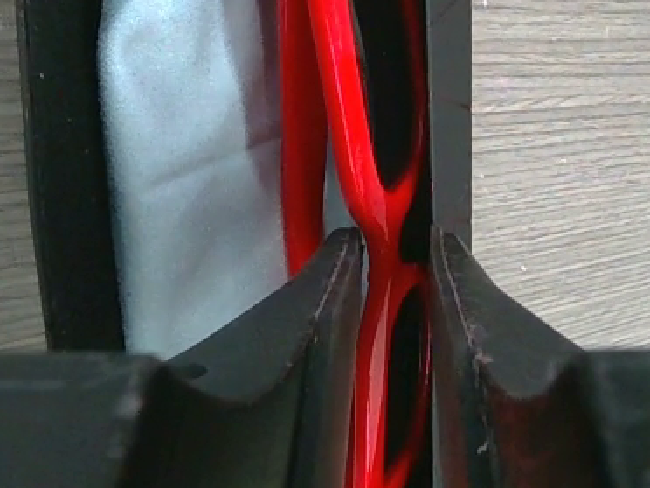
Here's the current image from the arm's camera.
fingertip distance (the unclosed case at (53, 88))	7 centimeters
